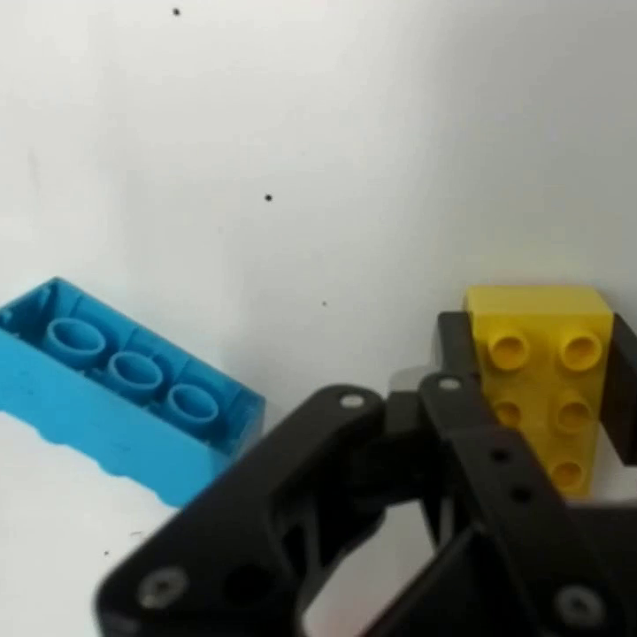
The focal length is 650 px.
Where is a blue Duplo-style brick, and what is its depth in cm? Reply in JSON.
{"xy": [91, 421], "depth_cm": 15.1}
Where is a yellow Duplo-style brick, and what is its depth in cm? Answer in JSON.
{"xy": [539, 305], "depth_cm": 15.4}
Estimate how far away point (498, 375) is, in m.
0.153
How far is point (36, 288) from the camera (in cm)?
16.2
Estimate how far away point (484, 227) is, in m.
0.163
